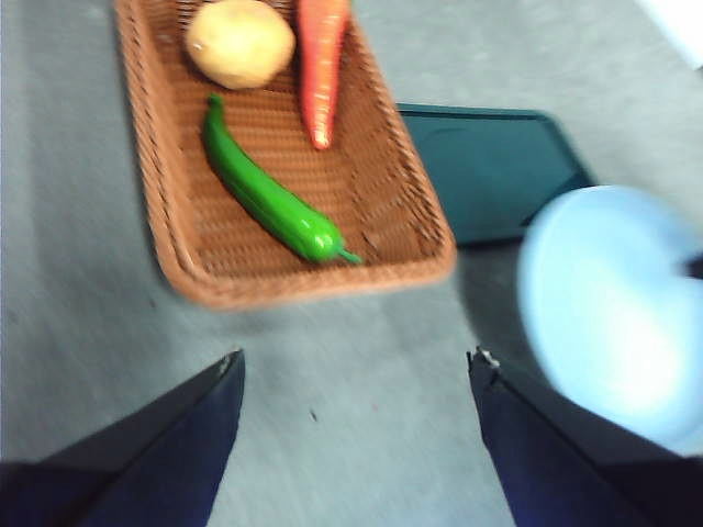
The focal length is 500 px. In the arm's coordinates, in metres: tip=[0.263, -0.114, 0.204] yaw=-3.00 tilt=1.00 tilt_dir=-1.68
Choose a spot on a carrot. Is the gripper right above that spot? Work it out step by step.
Carrot: pixel (320, 66)
Spot straight below the gripper: (236, 493)
Gap right in the image ≈ 0.014 m
Gap up in the image ≈ 0.313 m
Image right, in the arm's axes = (cos(yaw), sin(yaw)) = (cos(-3.00), sin(-3.00)) = (-0.990, -0.141)
Image up, in the arm's axes = (-sin(yaw), cos(yaw)) = (0.141, -0.990)
Move = gap right × image right + gap up × image up = 0.014 × (-0.990, -0.141) + 0.313 × (0.141, -0.990) = (0.030, -0.312) m
Target = tip + move = (0.263, -0.114) + (0.030, -0.312) = (0.293, -0.426) m
Distance to move = √(0.030² + (-0.312)²) = 0.313 m
Lined up (within 0.02 m)? 0.313 ≥ 0.02, so no
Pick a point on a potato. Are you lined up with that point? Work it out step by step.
Potato: pixel (240, 41)
Spot straight below the gripper: (236, 493)
Gap right in the image ≈ -0.050 m
Gap up in the image ≈ 0.292 m
Image right, in the arm's axes = (cos(yaw), sin(yaw)) = (cos(-3.00), sin(-3.00)) = (-0.990, -0.141)
Image up, in the arm's axes = (-sin(yaw), cos(yaw)) = (0.141, -0.990)
Move = gap right × image right + gap up × image up = -0.050 × (-0.990, -0.141) + 0.292 × (0.141, -0.990) = (0.091, -0.282) m
Target = tip + move = (0.263, -0.114) + (0.091, -0.282) = (0.354, -0.396) m
Distance to move = √(0.091² + (-0.282)²) = 0.296 m
Lined up (within 0.02 m)? 0.296 ≥ 0.02, so no
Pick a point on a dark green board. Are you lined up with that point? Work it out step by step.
Dark green board: pixel (489, 164)
Spot straight below the gripper: (236, 493)
Gap right in the image ≈ 0.209 m
Gap up in the image ≈ 0.318 m
Image right, in the arm's axes = (cos(yaw), sin(yaw)) = (cos(-3.00), sin(-3.00)) = (-0.990, -0.141)
Image up, in the arm's axes = (-sin(yaw), cos(yaw)) = (0.141, -0.990)
Move = gap right × image right + gap up × image up = 0.209 × (-0.990, -0.141) + 0.318 × (0.141, -0.990) = (-0.162, -0.344) m
Target = tip + move = (0.263, -0.114) + (-0.162, -0.344) = (0.101, -0.458) m
Distance to move = √((-0.162)² + (-0.344)²) = 0.380 m
Lined up (within 0.02 m)? 0.380 ≥ 0.02, so no
